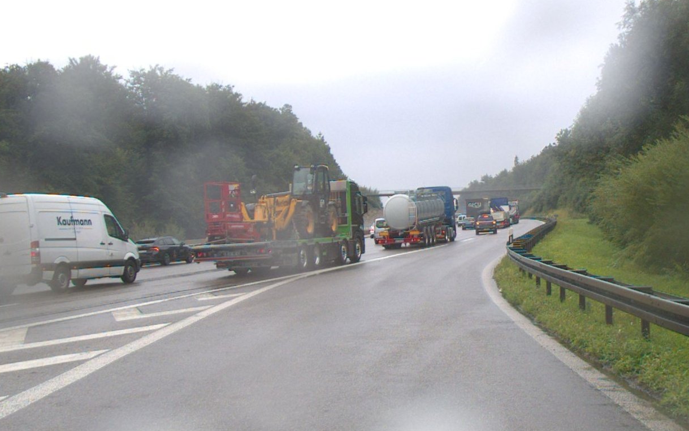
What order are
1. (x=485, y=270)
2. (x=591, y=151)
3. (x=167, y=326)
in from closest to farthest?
1. (x=167, y=326)
2. (x=485, y=270)
3. (x=591, y=151)

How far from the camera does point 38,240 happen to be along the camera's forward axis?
81.7 ft

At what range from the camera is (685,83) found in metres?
45.4

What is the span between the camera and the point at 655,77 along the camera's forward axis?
47204 millimetres

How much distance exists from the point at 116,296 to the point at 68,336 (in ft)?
30.6

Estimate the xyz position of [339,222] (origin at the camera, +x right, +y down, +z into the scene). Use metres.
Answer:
(-0.17, 0.25, 36.62)

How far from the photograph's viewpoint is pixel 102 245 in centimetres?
2778

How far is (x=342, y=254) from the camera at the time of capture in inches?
1389

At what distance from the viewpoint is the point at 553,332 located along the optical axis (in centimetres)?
1356

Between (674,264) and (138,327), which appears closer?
(138,327)

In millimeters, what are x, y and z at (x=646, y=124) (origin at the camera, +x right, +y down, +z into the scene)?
(16406, -4704, 48602)

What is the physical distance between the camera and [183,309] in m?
17.7

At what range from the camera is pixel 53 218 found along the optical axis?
2572 cm

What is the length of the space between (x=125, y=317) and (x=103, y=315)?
3.02ft

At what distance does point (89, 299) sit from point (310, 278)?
268 inches

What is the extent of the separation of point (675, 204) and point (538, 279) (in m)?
9.05

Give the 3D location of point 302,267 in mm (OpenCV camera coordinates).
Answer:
(-1409, 1649, 30816)

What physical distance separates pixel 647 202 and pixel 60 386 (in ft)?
80.4

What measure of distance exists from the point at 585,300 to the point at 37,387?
30.0 feet

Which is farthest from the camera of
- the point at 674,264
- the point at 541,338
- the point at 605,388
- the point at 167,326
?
the point at 674,264

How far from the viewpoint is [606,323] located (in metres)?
13.2

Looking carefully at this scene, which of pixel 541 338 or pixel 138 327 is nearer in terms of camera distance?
pixel 541 338
